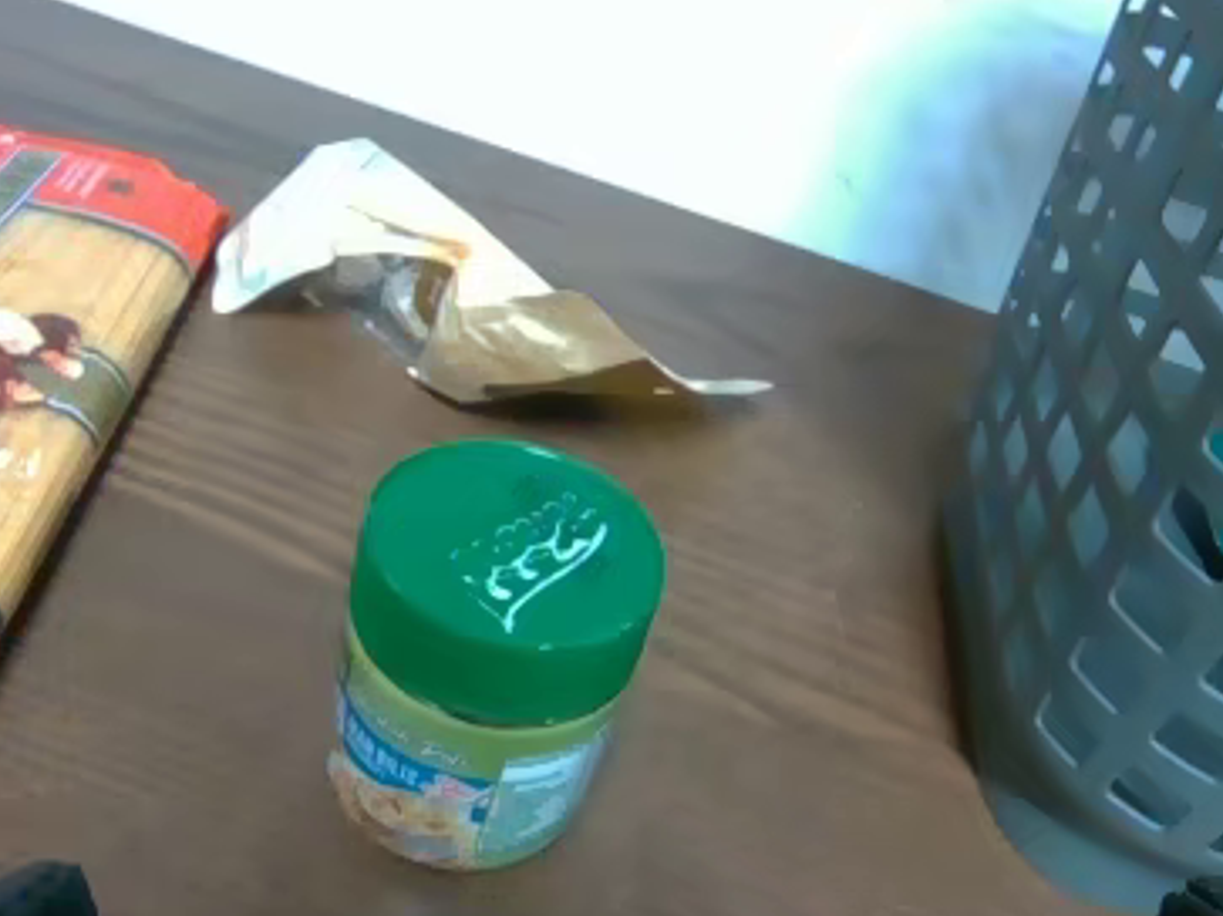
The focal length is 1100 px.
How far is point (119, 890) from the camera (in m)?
0.238
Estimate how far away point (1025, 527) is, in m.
0.320
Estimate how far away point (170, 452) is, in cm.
34.8
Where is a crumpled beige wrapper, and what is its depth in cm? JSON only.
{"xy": [432, 271], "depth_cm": 40.4}
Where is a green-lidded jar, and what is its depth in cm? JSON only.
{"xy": [503, 695], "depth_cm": 21.6}
